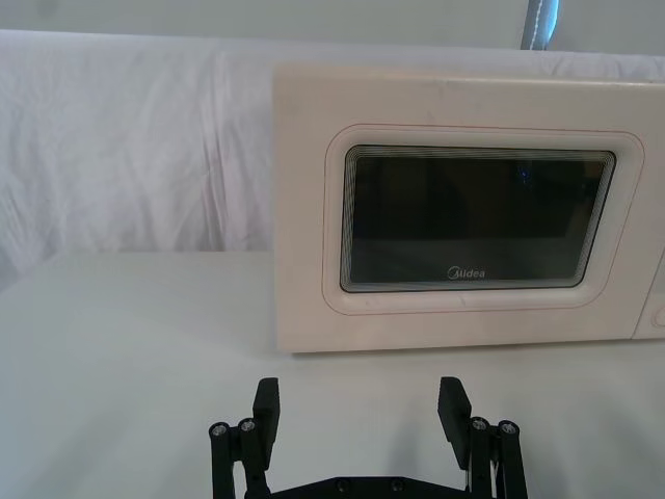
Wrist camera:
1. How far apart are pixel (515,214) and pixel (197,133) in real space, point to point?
486 mm
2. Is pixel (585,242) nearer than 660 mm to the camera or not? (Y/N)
Y
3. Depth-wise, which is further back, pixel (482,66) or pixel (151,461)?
pixel (482,66)
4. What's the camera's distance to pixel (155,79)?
602 mm
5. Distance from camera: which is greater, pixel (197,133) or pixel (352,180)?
pixel (197,133)
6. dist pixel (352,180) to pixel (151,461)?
247 mm
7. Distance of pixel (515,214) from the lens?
349 mm
